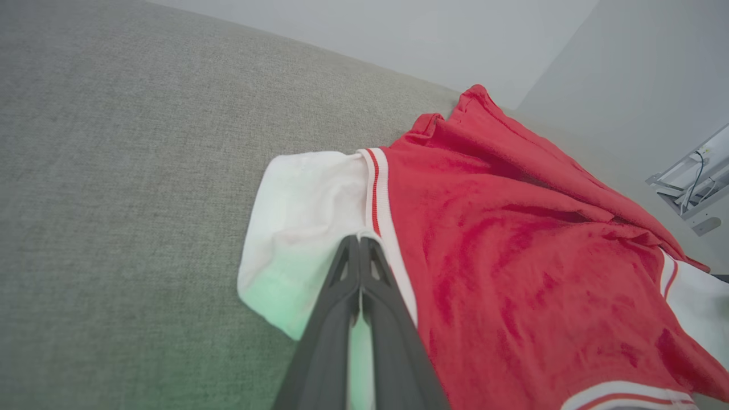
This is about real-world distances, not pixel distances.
the point at (492, 340) → the point at (553, 383) length:
2 in
the point at (329, 65) → the point at (256, 156) length:
7 in
the point at (265, 58) → the point at (561, 225) length:
11 in
the point at (329, 65)/the point at (561, 225) closer to camera:
The point at (561, 225)
closer: the point at (363, 291) or the point at (265, 58):
The point at (363, 291)
the point at (256, 156) vs the point at (492, 340) nearer camera:
The point at (492, 340)
